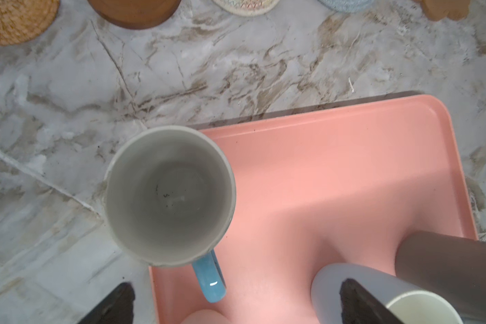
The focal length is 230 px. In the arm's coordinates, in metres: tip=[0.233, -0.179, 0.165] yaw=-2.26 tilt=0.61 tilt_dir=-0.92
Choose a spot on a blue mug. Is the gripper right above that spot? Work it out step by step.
Blue mug: at (170, 194)
Spot straight below the gripper: (217, 256)
Error right in the image ≈ -0.042 m
Error up in the image ≈ 0.042 m
Image right, in the arm's axes = (cos(yaw), sin(yaw)) = (cos(-2.26), sin(-2.26)) = (-0.636, -0.772)
Image up, in the arm's axes = (-sin(yaw), cos(yaw)) = (0.772, -0.636)
Move = error right × image right + error up × image up = -0.042 × (-0.636, -0.772) + 0.042 × (0.772, -0.636) = (0.059, 0.006) m
Target = tip + move = (0.233, -0.179) + (0.059, 0.006) = (0.292, -0.173) m
Length of the move = √(0.059² + 0.006²) = 0.059 m
Lined up (within 0.02 m)? 0.059 ≥ 0.02, so no
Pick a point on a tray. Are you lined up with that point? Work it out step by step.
Tray: at (355, 162)
Spot straight below the gripper: (217, 256)
Error right in the image ≈ 0.175 m
Error up in the image ≈ 0.075 m
Image right, in the arm's axes = (cos(yaw), sin(yaw)) = (cos(-2.26), sin(-2.26)) = (-0.636, -0.772)
Image up, in the arm's axes = (-sin(yaw), cos(yaw)) = (0.772, -0.636)
Move = error right × image right + error up × image up = 0.175 × (-0.636, -0.772) + 0.075 × (0.772, -0.636) = (-0.053, -0.183) m
Target = tip + move = (0.233, -0.179) + (-0.053, -0.183) = (0.180, -0.362) m
Length of the move = √((-0.053)² + (-0.183)²) = 0.191 m
Lined up (within 0.02 m)? 0.191 ≥ 0.02, so no
